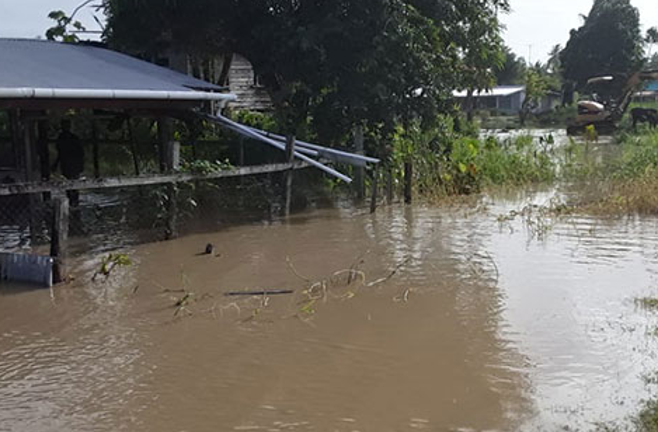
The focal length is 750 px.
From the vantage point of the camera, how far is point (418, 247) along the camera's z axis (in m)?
10.3

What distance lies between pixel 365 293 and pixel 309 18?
7263mm

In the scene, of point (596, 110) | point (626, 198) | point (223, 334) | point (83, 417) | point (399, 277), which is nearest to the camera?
point (83, 417)

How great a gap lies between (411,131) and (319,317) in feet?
29.3

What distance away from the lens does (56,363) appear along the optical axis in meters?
6.15

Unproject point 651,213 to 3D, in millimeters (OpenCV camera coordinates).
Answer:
(5512, -41, 12337)

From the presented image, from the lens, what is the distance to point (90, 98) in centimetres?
984

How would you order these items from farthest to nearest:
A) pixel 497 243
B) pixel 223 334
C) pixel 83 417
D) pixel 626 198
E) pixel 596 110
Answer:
pixel 596 110
pixel 626 198
pixel 497 243
pixel 223 334
pixel 83 417

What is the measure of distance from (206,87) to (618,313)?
7.73 metres

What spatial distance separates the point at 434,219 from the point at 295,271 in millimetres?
4329

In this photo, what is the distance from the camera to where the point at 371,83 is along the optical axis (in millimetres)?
13214

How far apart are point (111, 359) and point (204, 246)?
4.81m

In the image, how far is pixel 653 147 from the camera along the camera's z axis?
15.8 metres

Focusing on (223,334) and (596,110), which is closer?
(223,334)

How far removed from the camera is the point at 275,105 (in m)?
14.8

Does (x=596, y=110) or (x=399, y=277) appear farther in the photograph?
(x=596, y=110)

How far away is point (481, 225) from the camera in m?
12.0

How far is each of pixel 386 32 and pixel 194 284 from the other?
6153mm

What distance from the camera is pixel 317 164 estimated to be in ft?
39.5

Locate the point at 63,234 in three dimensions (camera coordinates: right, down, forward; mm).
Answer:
(-3088, 227, 9101)

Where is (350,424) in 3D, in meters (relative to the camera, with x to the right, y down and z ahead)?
(0.13, 1.31, 4.68)

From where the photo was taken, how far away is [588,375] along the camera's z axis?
5.28m
